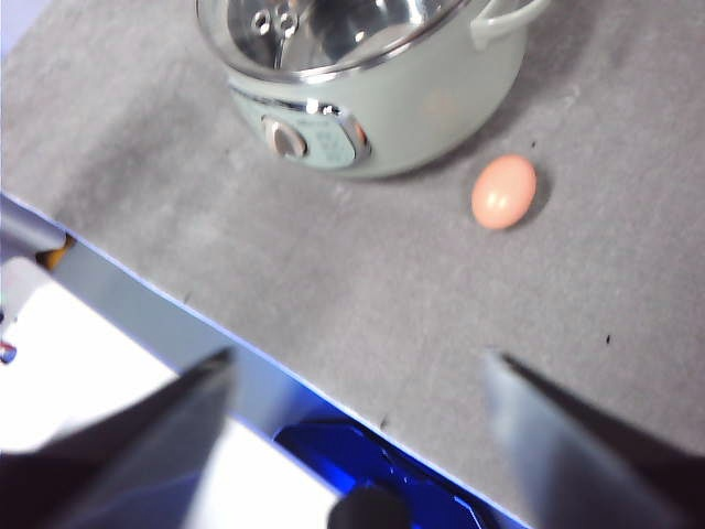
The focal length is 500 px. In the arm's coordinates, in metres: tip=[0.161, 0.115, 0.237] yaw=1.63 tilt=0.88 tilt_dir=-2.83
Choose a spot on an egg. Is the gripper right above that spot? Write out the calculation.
Egg: pixel (505, 186)
Where the gripper would land: (456, 454)
Error right in the picture ≈ 0.054 m
Error up in the picture ≈ 0.176 m
Picture right, in the arm's axes = (cos(yaw), sin(yaw)) = (cos(1.63), sin(1.63)) = (-0.059, 0.998)
Picture up, in the arm's axes = (-sin(yaw), cos(yaw)) = (-0.998, -0.059)
Move = error right × picture right + error up × picture up = 0.054 × (-0.059, 0.998) + 0.176 × (-0.998, -0.059) = (-0.179, 0.044) m
Target = tip + move = (0.161, 0.115) + (-0.179, 0.044) = (-0.018, 0.159) m
Distance to move = √((-0.179)² + 0.044²) = 0.184 m
Lined up (within 0.02 m)? 0.184 ≥ 0.02, so no
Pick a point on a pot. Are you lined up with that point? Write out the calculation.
Pot: pixel (350, 87)
Where the gripper would land: (456, 454)
Error right in the picture ≈ -0.037 m
Error up in the picture ≈ 0.211 m
Picture right, in the arm's axes = (cos(yaw), sin(yaw)) = (cos(1.63), sin(1.63)) = (-0.059, 0.998)
Picture up, in the arm's axes = (-sin(yaw), cos(yaw)) = (-0.998, -0.059)
Move = error right × picture right + error up × picture up = -0.037 × (-0.059, 0.998) + 0.211 × (-0.998, -0.059) = (-0.208, -0.049) m
Target = tip + move = (0.161, 0.115) + (-0.208, -0.049) = (-0.047, 0.066) m
Distance to move = √((-0.208)² + (-0.049)²) = 0.214 m
Lined up (within 0.02 m)? 0.214 ≥ 0.02, so no
